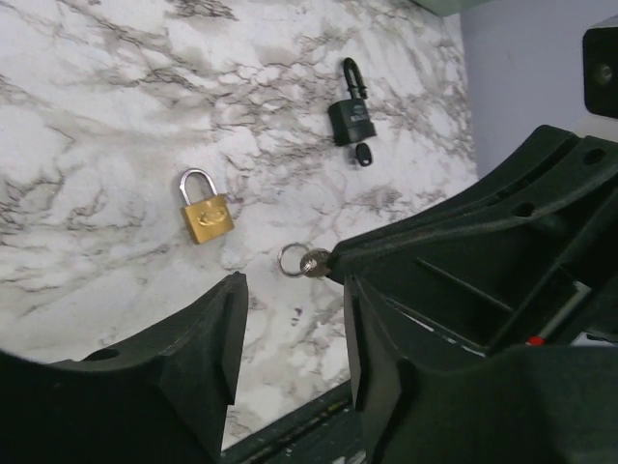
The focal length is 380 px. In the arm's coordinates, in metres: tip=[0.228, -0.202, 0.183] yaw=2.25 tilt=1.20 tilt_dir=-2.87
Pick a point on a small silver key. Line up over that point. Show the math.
Small silver key: at (316, 256)
Where the gripper would land: (130, 287)
Offset right in the image ≈ 0.017 m
Offset up in the image ≈ 0.012 m
Image right, in the arm's axes = (cos(yaw), sin(yaw)) = (cos(2.25), sin(2.25)) = (-0.628, 0.778)
Image up, in the arm's axes = (-sin(yaw), cos(yaw)) = (-0.778, -0.628)
Move = offset right × image right + offset up × image up = 0.017 × (-0.628, 0.778) + 0.012 × (-0.778, -0.628) = (-0.020, 0.006) m
New position = tip + move = (0.228, -0.202) + (-0.020, 0.006) = (0.208, -0.196) m
Length of the move = √((-0.020)² + 0.006²) = 0.021 m
Lined up before the move (within 0.02 m)? 0.021 ≥ 0.02, so no
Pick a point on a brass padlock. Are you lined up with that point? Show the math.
Brass padlock: at (209, 219)
Where the gripper would land: (130, 287)
Offset right in the image ≈ 0.053 m
Offset up in the image ≈ 0.054 m
Image right, in the arm's axes = (cos(yaw), sin(yaw)) = (cos(2.25), sin(2.25)) = (-0.628, 0.778)
Image up, in the arm's axes = (-sin(yaw), cos(yaw)) = (-0.778, -0.628)
Move = offset right × image right + offset up × image up = 0.053 × (-0.628, 0.778) + 0.054 × (-0.778, -0.628) = (-0.075, 0.007) m
New position = tip + move = (0.228, -0.202) + (-0.075, 0.007) = (0.153, -0.195) m
Length of the move = √((-0.075)² + 0.007²) = 0.075 m
Lined up (within 0.02 m)? 0.075 ≥ 0.02, so no
